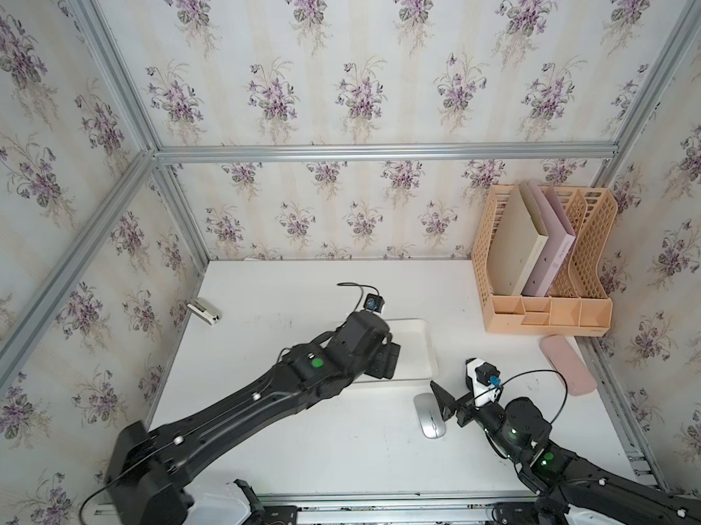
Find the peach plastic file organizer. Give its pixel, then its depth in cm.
(577, 301), 101.5 cm
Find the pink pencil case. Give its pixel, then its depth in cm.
(561, 354), 98.7 cm
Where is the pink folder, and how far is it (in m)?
(559, 242), 0.882 m
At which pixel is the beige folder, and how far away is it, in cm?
(516, 241), 101.8 cm
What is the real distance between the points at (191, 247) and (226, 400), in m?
0.859
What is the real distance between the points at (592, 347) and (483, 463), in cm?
50.7
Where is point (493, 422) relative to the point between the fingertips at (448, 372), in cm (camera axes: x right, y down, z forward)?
6.1, 7.1, -10.4
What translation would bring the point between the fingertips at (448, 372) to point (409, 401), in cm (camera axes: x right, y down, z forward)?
-7.0, 9.8, 12.9
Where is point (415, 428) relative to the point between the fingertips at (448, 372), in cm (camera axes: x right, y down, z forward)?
-6.2, 14.9, 8.4
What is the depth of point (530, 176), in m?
1.061
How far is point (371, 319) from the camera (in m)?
0.584
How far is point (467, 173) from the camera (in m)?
1.057
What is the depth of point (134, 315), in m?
0.913
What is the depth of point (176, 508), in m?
0.414
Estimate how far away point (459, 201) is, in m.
1.121
